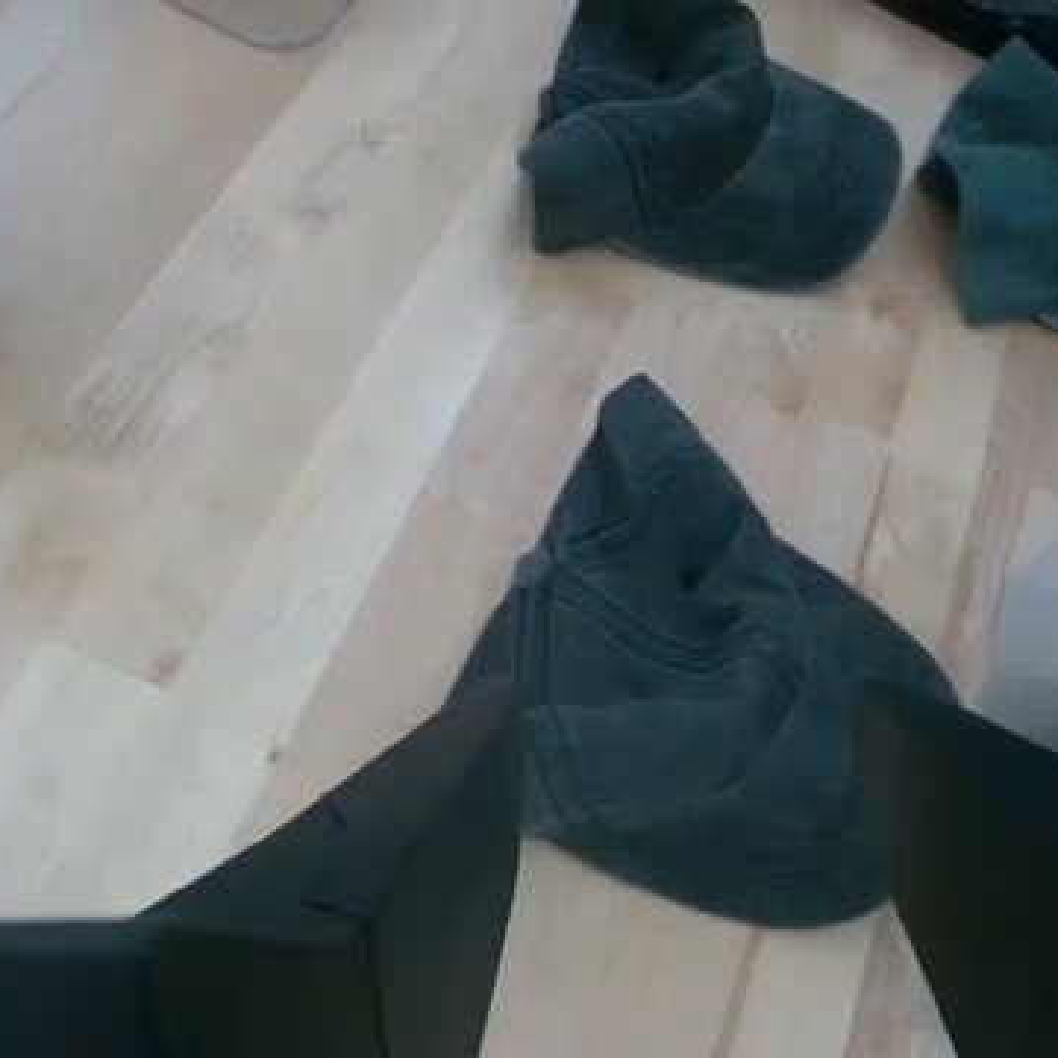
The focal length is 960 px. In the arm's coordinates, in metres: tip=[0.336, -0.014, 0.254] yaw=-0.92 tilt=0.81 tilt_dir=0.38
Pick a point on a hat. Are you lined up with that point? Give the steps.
Hat: at (700, 692)
Spot straight below the gripper: (430, 879)
Error right in the picture: about 0.083 m
Error up in the picture: about 0.059 m
Picture right, in the arm's axes = (cos(yaw), sin(yaw)) = (cos(-0.92), sin(-0.92)) = (0.606, -0.796)
Picture up, in the arm's axes = (-sin(yaw), cos(yaw)) = (0.796, 0.606)
Move = error right * picture right + error up * picture up = 0.083 * (0.606, -0.796) + 0.059 * (0.796, 0.606) = (0.097, -0.030) m
Target = tip + move = (0.336, -0.014) + (0.097, -0.030) = (0.433, -0.044) m
Length of the move = sqrt(0.097^2 + (-0.030)^2) = 0.102 m
Lined up (within 0.02 m)? 0.102 >= 0.02, so no
